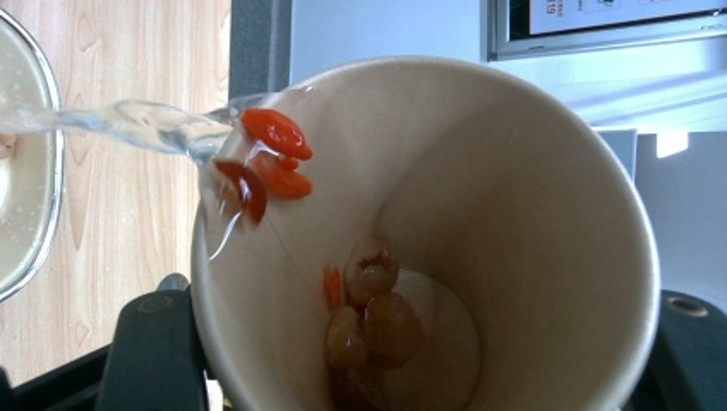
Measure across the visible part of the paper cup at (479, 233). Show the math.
Physical span: about 7.9 cm
Opposite edges: (196, 232), (650, 235)
Apparent span = sqrt((650 - 196)^2 + (235 - 232)^2) = 454 px
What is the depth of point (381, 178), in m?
0.116
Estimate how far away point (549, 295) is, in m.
0.085
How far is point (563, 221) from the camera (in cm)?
8.2
